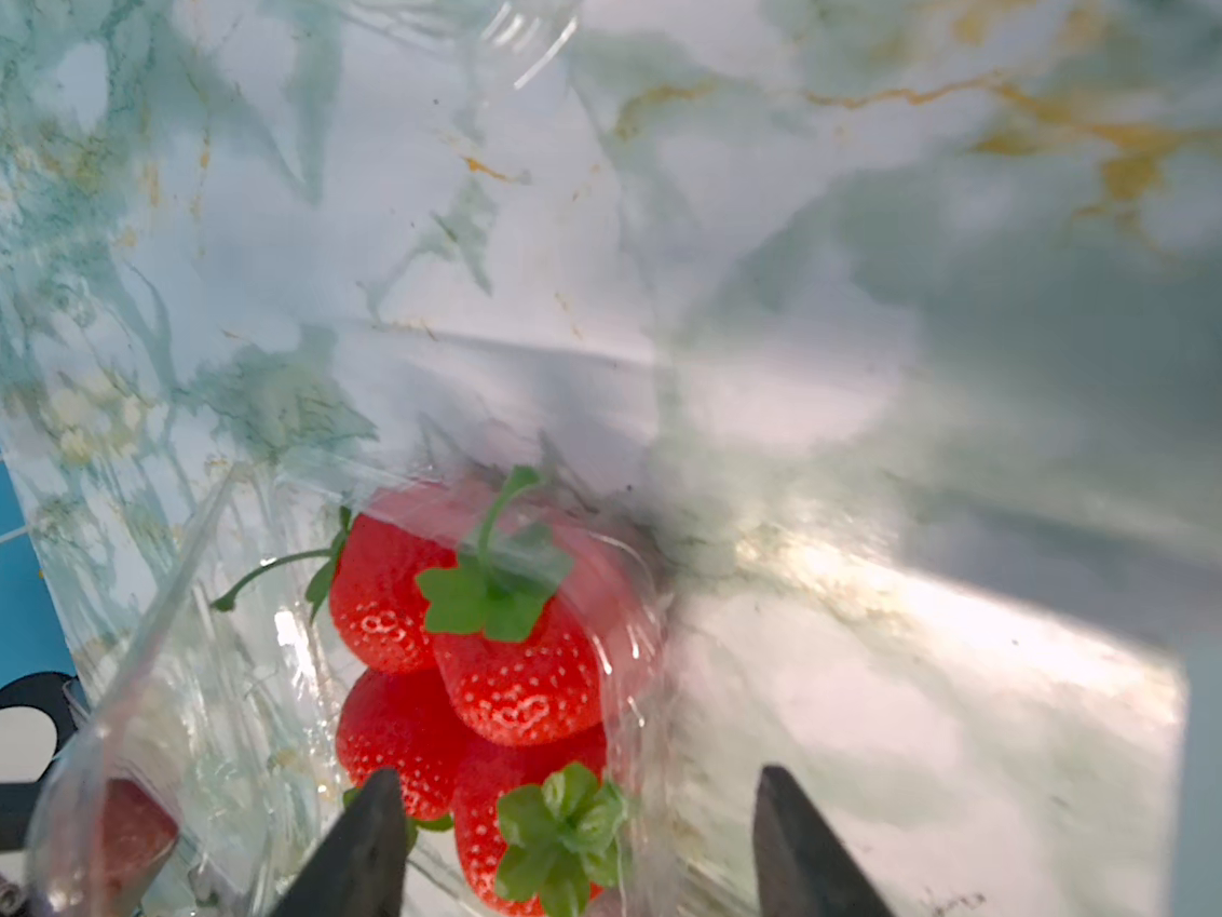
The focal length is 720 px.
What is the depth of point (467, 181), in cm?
13.9
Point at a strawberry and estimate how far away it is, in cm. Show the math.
Location: (535, 804)
Edge pixels: (456, 843), (623, 821)
Apparent span = sqrt((623 - 456)^2 + (843 - 821)^2) = 168 px
Physical span: about 3.3 cm
Depth = focal length * physical span / apparent span = 720 * 3.3 / 168 = 14.1 cm
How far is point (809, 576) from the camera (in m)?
0.12
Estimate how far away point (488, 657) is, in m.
0.13
